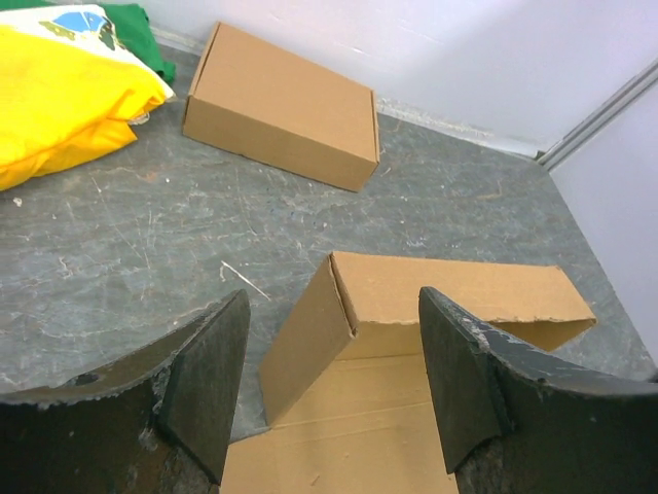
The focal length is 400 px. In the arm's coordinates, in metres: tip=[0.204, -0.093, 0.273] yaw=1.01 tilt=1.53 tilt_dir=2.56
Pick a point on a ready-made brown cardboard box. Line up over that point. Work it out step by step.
Ready-made brown cardboard box: pixel (348, 398)
Going straight down, the gripper lands at: (199, 439)
Error right in the picture ≈ 0.141 m
Error up in the picture ≈ 0.051 m
Picture right, in the arm's axes = (cos(yaw), sin(yaw)) = (cos(1.01), sin(1.01)) = (0.532, 0.847)
Picture up, in the arm's axes = (-sin(yaw), cos(yaw)) = (-0.847, 0.532)
Move = error right × picture right + error up × picture up = 0.141 × (0.532, 0.847) + 0.051 × (-0.847, 0.532) = (0.032, 0.147) m
Target = tip + move = (0.204, -0.093) + (0.032, 0.147) = (0.236, 0.054) m
Length of the move = √(0.032² + 0.147²) = 0.150 m
Already lined up (within 0.02 m)? 0.150 ≥ 0.02, so no
